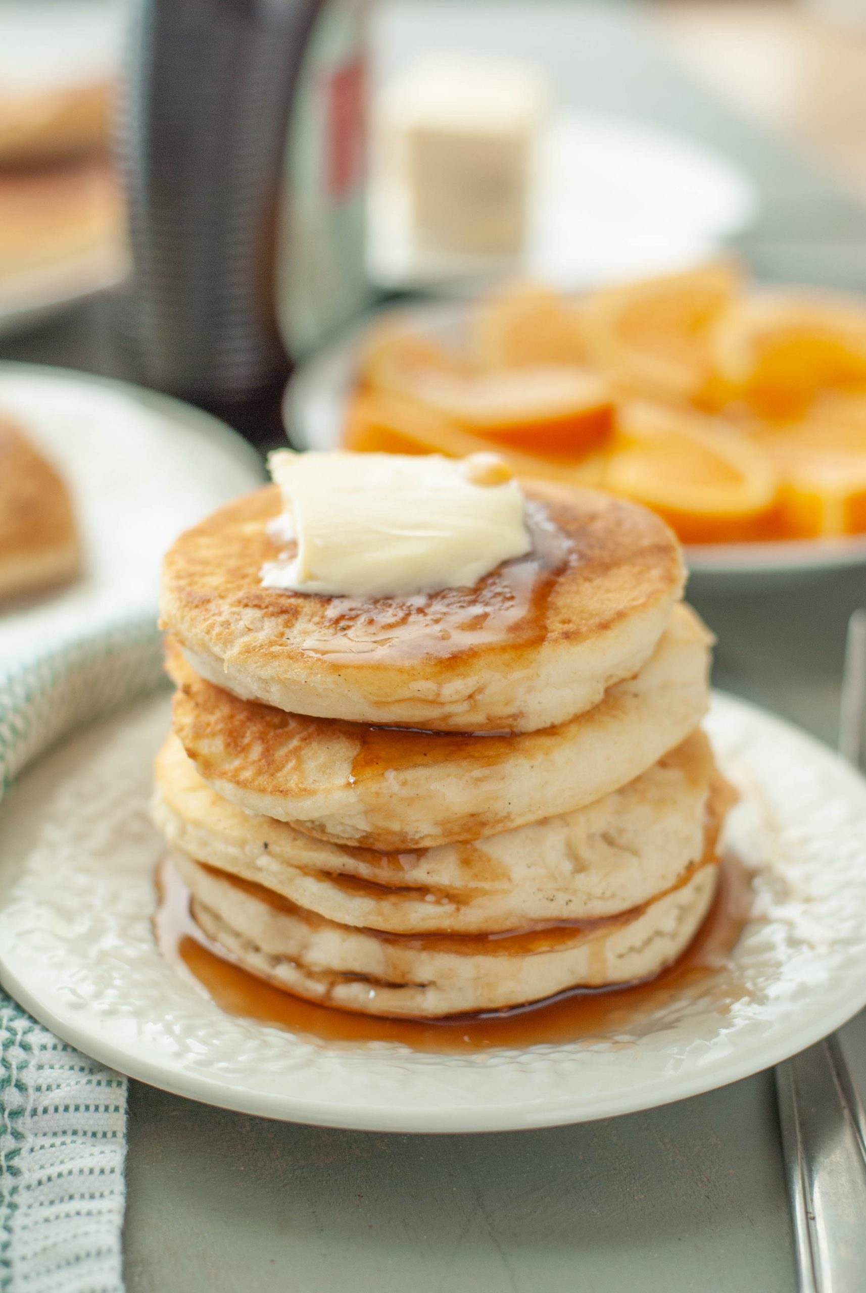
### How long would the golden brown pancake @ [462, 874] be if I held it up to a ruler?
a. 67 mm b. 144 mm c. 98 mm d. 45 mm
c. 98 mm

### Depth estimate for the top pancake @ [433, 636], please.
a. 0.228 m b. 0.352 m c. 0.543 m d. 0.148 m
b. 0.352 m

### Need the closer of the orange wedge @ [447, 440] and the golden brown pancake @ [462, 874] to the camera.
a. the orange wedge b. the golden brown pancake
b. the golden brown pancake

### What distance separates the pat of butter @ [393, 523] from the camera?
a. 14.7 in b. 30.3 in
a. 14.7 in

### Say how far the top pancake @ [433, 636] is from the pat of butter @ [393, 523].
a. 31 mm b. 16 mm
a. 31 mm

